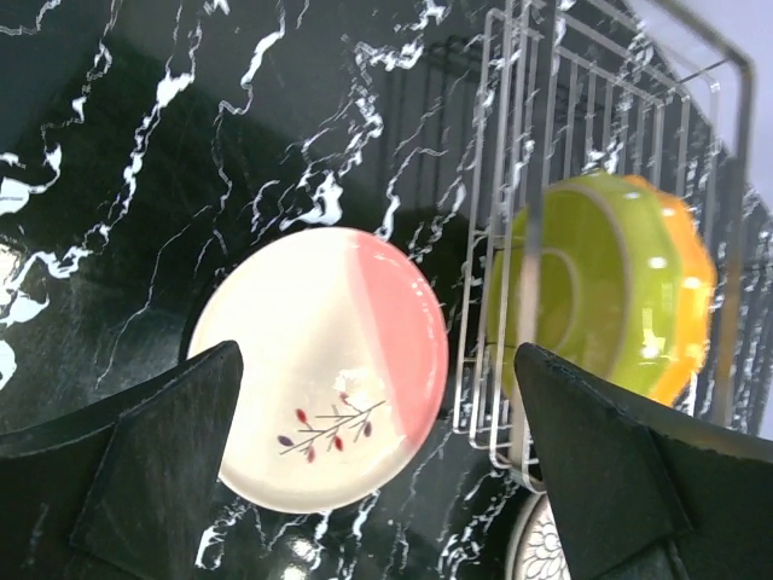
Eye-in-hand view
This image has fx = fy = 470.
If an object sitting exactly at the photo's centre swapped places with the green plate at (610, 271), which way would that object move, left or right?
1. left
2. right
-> 2
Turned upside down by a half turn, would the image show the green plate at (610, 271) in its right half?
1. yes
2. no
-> 2
